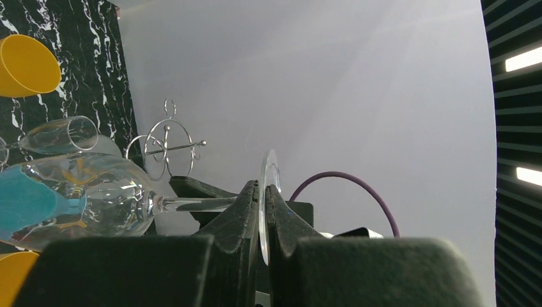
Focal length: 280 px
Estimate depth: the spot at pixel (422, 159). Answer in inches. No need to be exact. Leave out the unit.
27
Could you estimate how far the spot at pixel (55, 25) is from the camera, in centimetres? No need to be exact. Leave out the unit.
63
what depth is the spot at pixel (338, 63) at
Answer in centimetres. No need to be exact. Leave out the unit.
71
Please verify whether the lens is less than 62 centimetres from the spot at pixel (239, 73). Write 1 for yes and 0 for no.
0
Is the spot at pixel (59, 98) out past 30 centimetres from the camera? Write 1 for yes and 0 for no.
1
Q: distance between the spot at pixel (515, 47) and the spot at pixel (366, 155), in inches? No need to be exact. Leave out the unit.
94
